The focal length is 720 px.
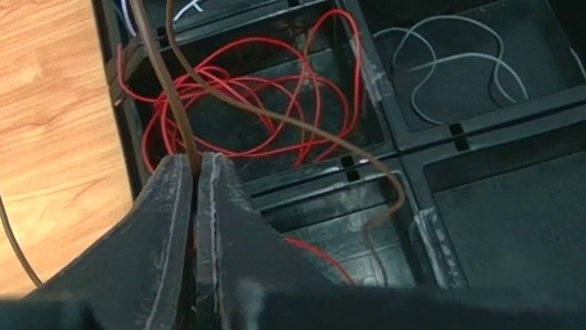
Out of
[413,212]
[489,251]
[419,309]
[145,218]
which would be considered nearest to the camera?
[419,309]

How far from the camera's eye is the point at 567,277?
48.4 cm

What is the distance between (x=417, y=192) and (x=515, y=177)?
0.371 feet

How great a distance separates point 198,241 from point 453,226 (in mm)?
416

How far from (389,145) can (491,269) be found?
0.119 metres

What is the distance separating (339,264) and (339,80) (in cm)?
13.1

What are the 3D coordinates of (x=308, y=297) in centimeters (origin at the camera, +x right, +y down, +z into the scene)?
(0.1, 0.6, 3.5)

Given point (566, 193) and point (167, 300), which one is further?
point (566, 193)

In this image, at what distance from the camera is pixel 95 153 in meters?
0.531

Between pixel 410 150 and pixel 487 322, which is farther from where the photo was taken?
pixel 410 150

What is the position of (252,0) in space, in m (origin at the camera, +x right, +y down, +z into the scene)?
(-0.028, -0.110, 0.469)

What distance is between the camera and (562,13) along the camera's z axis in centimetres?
52.3

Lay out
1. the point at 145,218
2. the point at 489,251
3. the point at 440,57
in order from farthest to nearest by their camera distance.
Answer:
the point at 440,57
the point at 489,251
the point at 145,218

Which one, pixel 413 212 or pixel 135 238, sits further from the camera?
pixel 413 212

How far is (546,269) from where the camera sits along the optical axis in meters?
0.486

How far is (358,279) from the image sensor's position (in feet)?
1.613

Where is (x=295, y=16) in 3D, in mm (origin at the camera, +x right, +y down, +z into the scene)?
(1, -99, 473)

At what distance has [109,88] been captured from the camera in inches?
21.39

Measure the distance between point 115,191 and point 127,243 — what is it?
442mm

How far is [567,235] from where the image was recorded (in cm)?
49.0

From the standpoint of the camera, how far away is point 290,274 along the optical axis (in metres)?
0.086

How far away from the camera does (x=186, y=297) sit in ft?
0.280

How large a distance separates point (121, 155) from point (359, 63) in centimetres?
19.7
